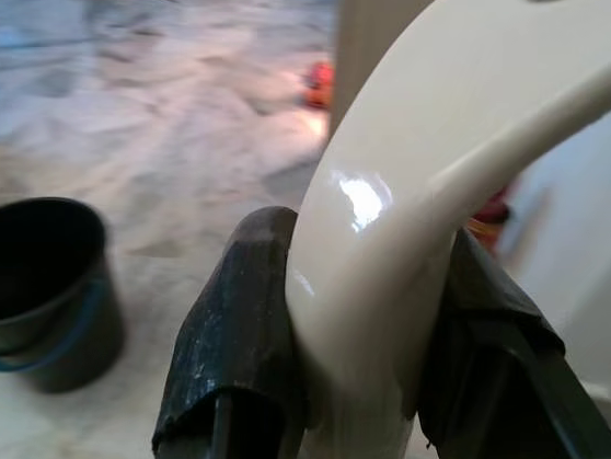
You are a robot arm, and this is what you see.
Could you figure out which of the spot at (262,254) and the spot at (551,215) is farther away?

spot at (551,215)

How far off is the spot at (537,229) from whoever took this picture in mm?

837

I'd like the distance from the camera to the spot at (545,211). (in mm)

815

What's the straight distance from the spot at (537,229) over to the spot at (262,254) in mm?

888

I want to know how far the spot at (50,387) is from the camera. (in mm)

791

